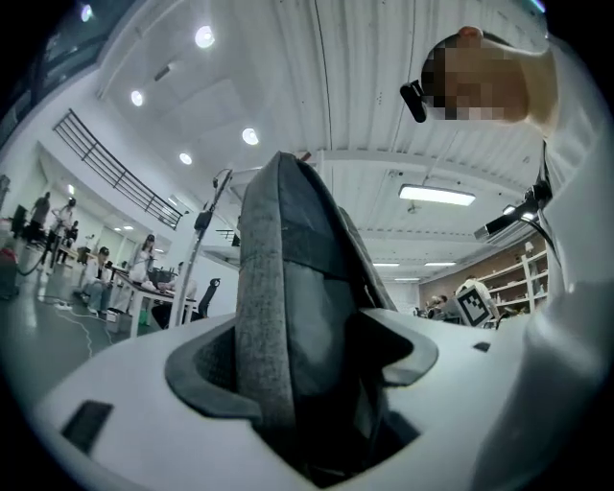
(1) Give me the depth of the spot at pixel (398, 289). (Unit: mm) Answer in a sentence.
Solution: The z-distance from the camera to the spot at pixel (398, 289) is 4416 mm.
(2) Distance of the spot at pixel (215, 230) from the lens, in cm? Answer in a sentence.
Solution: Along the camera's viewing axis, the spot at pixel (215, 230) is 379.6 cm out.
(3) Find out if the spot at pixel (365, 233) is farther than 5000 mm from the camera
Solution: No.
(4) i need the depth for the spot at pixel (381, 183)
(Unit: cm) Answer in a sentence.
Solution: The z-distance from the camera to the spot at pixel (381, 183) is 172.1 cm.
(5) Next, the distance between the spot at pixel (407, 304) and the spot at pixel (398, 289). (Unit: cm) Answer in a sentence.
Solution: The 3D distance between the spot at pixel (407, 304) and the spot at pixel (398, 289) comes to 63.0 cm.
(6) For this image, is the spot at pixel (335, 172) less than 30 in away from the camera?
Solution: No.
